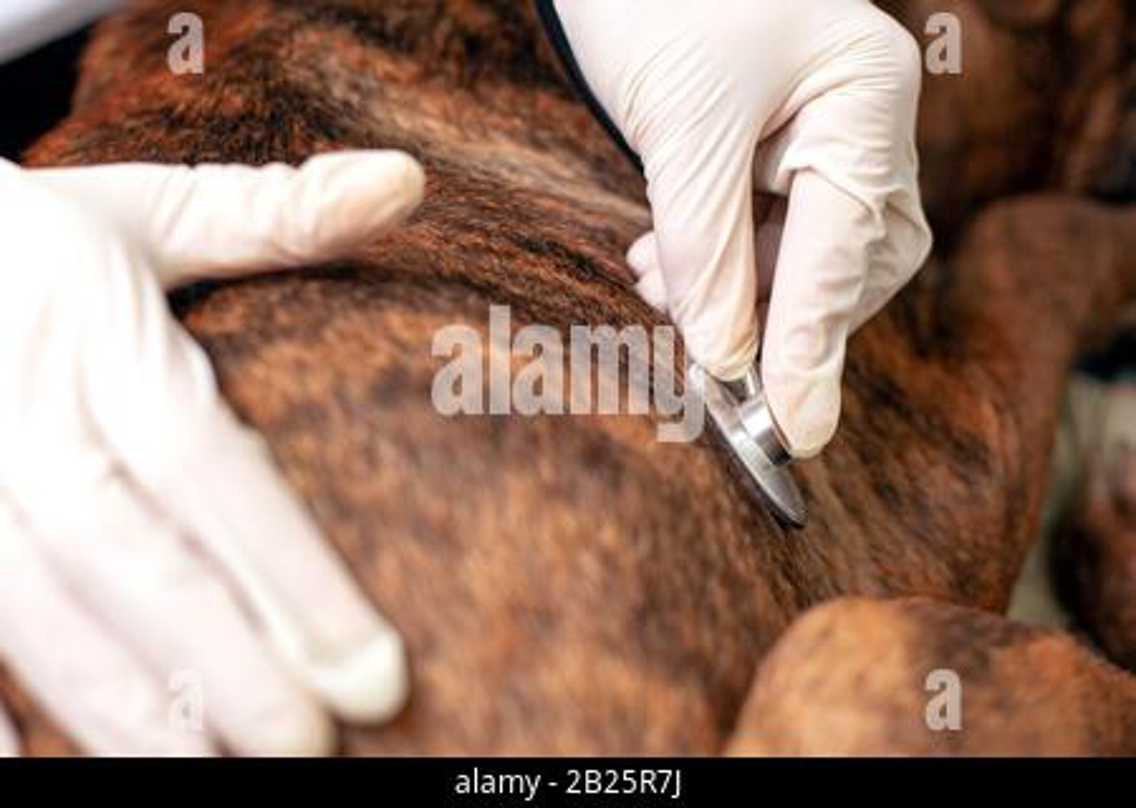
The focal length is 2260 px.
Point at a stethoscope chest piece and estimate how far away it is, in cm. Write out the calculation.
Pixel: (751, 440)
Endpoints: (695, 364), (804, 526)
Apparent size = sqrt((804 - 695)^2 + (526 - 364)^2) = 195 px
Physical size: about 4.3 cm
Distance from the camera = focal length * physical size / apparent size = 2260 * 4.3 / 195 = 49.8 cm
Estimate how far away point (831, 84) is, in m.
0.51
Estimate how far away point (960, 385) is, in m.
0.64
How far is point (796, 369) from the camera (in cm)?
49.8
